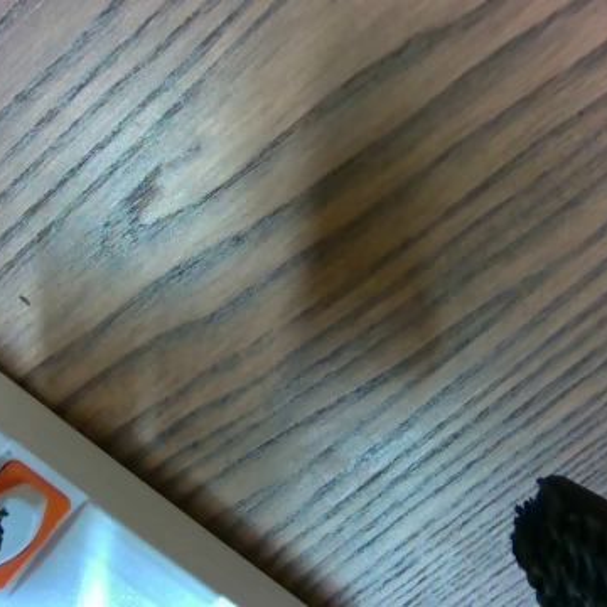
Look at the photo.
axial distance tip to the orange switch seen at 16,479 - 0.010 metres
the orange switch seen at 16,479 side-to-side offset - left by 0.049 metres
